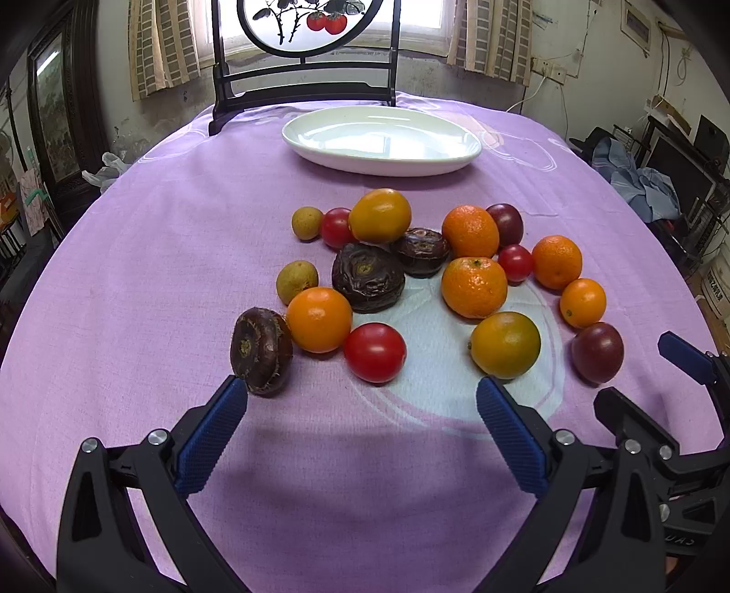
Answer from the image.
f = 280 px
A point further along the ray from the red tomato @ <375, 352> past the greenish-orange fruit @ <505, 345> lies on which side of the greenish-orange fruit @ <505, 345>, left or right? right
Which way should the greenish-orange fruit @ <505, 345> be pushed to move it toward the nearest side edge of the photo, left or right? right
